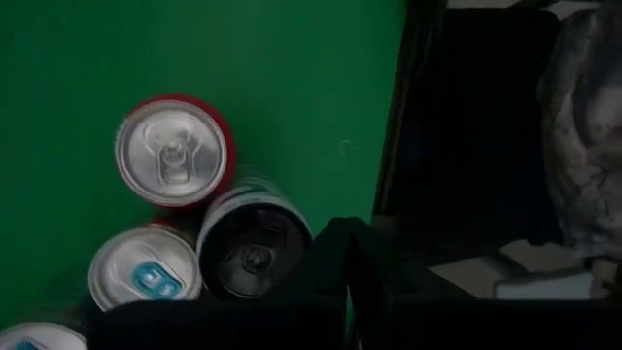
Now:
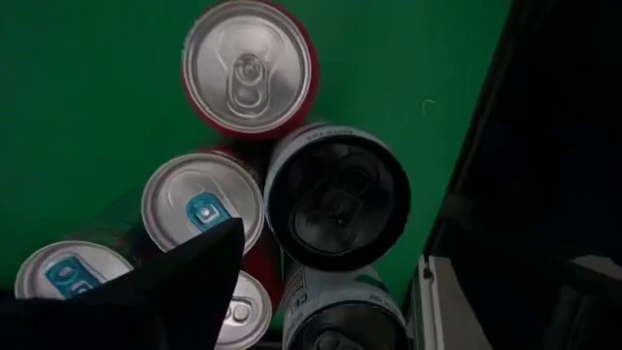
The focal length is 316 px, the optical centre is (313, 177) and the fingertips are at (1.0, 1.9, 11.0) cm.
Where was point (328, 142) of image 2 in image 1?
[242, 210]
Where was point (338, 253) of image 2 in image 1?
[259, 294]
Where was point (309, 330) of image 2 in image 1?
out of view
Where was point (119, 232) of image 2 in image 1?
[67, 309]
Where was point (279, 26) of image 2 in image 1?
[194, 115]
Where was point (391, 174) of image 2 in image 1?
[296, 227]
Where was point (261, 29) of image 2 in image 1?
[180, 120]
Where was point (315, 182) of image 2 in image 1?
[236, 242]
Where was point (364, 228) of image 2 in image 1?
[277, 272]
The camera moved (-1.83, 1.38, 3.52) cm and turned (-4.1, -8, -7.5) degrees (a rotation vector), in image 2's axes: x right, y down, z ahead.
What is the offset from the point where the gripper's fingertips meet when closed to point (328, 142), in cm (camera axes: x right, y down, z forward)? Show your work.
Match in image 1: (242, 210)
Lens distortion: small
Without the rotation = (242, 210) rotated by (4.1, 8, 7.5) degrees = (285, 180)
Disparity in x = 285 - 328 = -43 px
Pixels from centre = 285 - 313 = -28 px
Depth = (focal length × move right - pixels from centre × move ahead) / disparity = (316 × (-1.83) - (-28) × 3.52) / (-43) = (-578.28 - (-98.56)) / (-43) = -479.72 / (-43) = 11.2 cm
Right of the camera = (x - centre x) × depth / focal length = (328 - 313) × 11.2 / 316 = 0.5 cm
Down from the camera = (y - centre y) × depth / focal length = (142 - 177) × 11.2 / 316 = -1.2 cm
From the fingertips = (right, down, depth) - fingertips = (0.5, -1.2, 11.2) - (1.0, 1.9, 11.0) = (-0.5, -3.1, 0.2) cm
Is that point where the fingertips would close? no
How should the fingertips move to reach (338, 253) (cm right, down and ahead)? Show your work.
Match in image 1: (259, 294)
Lens distortion: small
Without the rotation = (259, 294) rotated by (4.1, 8, 7.5) degrees = (292, 262)
Disparity in x = 292 - 338 = -46 px
Pixels from centre = 292 - 313 = -21 px
Depth = (focal length × move right - pixels from centre × move ahead) / disparity = (316 × (-1.83) - (-21) × 3.52) / (-46) = (-578.28 - (-73.92)) / (-46) = -504.36 / (-46) = 11.0 cm
Right of the camera = (x - centre x) × depth / focal length = (338 - 313) × 11.0 / 316 = 0.9 cm
Down from the camera = (y - centre y) × depth / focal length = (253 - 177) × 11.0 / 316 = 2.6 cm
From the fingertips = (right, down, depth) - fingertips = (0.9, 2.6, 11.0) - (1.0, 1.9, 11.0) = (-0.1, 0.7, 0.0) cm
Is that point where the fingertips would close? yes
